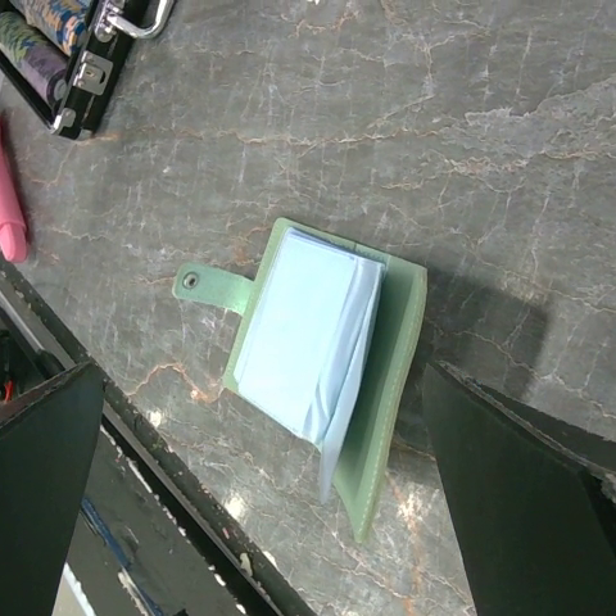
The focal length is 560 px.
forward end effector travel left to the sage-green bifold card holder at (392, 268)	3.5 in
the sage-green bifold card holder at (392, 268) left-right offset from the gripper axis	2.2 in to the right
